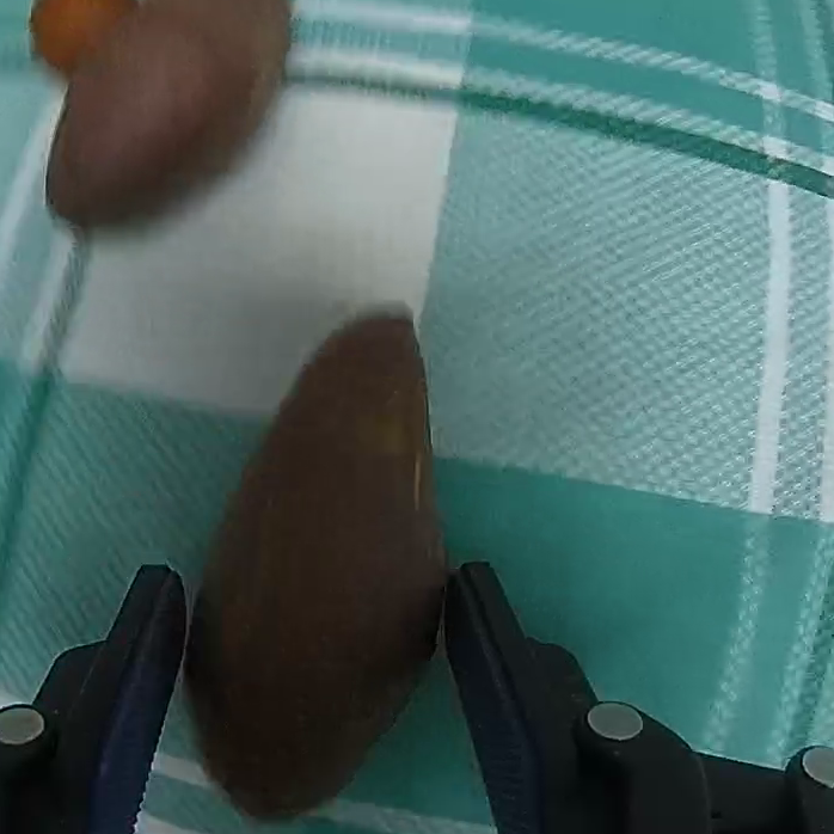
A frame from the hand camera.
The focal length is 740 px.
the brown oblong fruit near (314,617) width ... 35 mm.
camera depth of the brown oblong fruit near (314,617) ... 98 mm.
